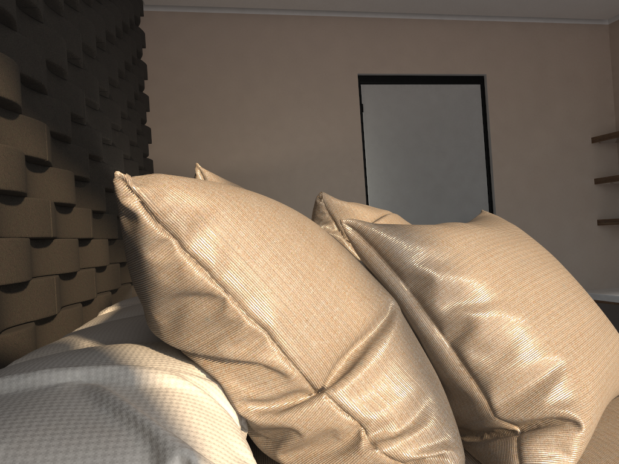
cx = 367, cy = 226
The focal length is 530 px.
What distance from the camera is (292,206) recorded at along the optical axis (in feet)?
12.0

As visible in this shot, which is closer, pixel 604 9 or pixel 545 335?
pixel 545 335

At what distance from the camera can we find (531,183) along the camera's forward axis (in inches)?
161

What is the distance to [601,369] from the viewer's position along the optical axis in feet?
2.56

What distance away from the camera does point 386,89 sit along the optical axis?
3897mm

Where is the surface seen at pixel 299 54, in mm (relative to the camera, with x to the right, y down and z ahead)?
(-476, -1203, 3705)

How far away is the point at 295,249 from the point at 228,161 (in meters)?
3.04

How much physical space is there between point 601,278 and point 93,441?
4.27m

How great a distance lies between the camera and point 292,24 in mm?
3699

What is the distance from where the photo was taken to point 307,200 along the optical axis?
3.69m

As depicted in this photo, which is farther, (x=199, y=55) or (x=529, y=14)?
(x=529, y=14)

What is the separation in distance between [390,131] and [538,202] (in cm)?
128

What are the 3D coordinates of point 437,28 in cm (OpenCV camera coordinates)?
(52, -147, 395)

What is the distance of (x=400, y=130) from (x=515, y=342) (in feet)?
10.8

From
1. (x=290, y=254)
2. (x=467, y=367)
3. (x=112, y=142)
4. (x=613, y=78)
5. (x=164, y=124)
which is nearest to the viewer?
(x=290, y=254)

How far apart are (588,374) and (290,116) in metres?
3.20

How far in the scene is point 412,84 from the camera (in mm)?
3941

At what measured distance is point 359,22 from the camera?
3810mm

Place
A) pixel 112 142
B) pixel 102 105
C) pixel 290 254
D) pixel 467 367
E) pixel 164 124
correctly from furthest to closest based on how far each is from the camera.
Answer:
1. pixel 164 124
2. pixel 112 142
3. pixel 102 105
4. pixel 467 367
5. pixel 290 254

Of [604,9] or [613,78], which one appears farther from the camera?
[613,78]

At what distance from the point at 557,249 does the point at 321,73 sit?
7.29ft

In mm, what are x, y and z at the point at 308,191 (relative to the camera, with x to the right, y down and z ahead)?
(-413, -247, 3696)

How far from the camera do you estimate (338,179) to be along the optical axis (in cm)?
375
